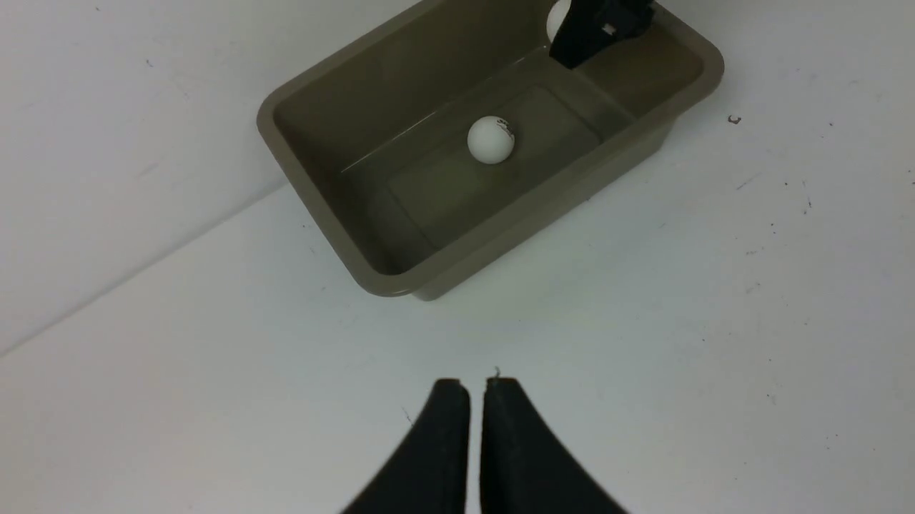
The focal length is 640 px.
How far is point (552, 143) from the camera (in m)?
0.563
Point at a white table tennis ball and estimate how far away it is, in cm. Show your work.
Pixel: (490, 136)
Edges: (467, 139), (514, 139)
Span in the image = 514 - 467 = 47 px
Real span ≈ 3.9 cm
Depth = focal length × real span / span in the image = 640 × 3.9 / 47 = 53.1 cm
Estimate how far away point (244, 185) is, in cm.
57.1
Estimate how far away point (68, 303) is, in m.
0.551
